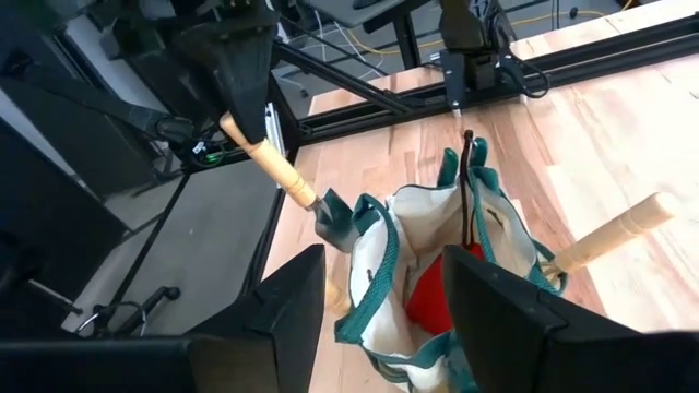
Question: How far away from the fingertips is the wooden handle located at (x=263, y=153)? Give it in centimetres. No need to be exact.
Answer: Distance is 16 cm.

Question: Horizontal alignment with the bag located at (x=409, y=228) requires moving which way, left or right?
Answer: Right for the bag located at (x=409, y=228).

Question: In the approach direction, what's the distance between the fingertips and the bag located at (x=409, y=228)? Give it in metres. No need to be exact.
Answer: 0.23 m more.

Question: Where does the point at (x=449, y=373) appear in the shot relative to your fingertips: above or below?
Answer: The point at (x=449, y=373) appears below the fingertips in the shot.

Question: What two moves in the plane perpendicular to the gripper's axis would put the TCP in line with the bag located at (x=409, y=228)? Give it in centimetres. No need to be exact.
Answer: It's 4 cm to the right and 10 cm down in the gripper's frame.

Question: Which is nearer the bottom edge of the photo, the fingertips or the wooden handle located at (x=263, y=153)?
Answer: The fingertips are closer to the bottom edge than the wooden handle located at (x=263, y=153).

